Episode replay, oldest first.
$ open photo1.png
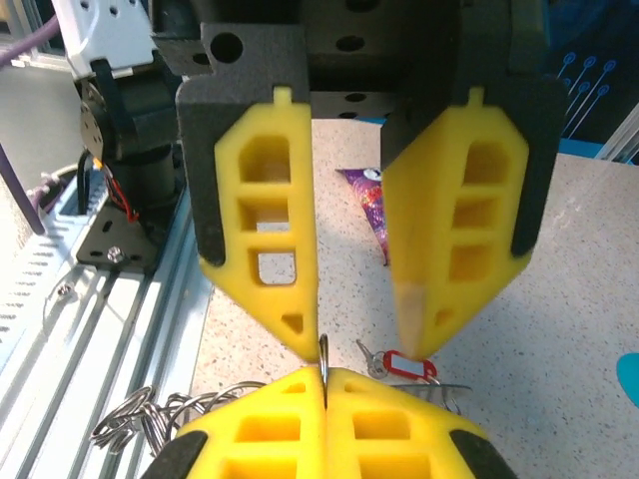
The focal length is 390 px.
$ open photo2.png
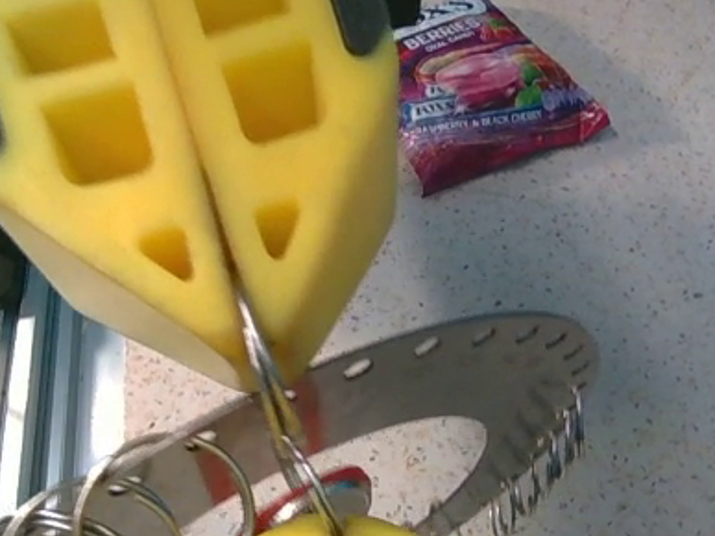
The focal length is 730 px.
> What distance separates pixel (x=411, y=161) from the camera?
The camera depth at pixel (x=411, y=161) is 0.437 m.
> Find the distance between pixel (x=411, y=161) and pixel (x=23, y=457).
The distance separating pixel (x=411, y=161) and pixel (x=23, y=457) is roughly 0.264 m.
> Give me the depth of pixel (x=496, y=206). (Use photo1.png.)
The camera's distance to pixel (x=496, y=206) comes out to 0.086 m.
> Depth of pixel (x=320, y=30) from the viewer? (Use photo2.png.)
The z-distance from the camera to pixel (x=320, y=30) is 0.083 m.
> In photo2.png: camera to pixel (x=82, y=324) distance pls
The depth of pixel (x=82, y=324) is 0.369 m.
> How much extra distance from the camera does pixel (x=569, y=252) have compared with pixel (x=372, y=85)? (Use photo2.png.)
The extra depth of pixel (x=569, y=252) over pixel (x=372, y=85) is 0.316 m.
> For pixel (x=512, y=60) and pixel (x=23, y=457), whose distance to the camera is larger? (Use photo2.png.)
Of pixel (x=512, y=60) and pixel (x=23, y=457), the one with the larger depth is pixel (x=512, y=60).
